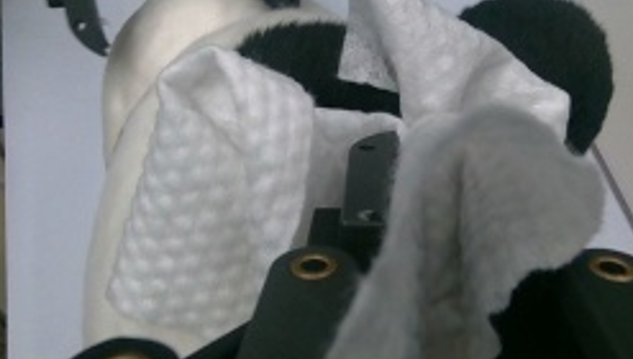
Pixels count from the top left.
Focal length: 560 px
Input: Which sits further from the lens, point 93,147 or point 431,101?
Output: Point 93,147.
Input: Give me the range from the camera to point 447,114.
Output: 3.8 inches.
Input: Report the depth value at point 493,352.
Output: 2.9 inches.
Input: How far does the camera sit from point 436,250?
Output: 3.1 inches.
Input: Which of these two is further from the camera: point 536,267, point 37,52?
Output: Point 37,52.
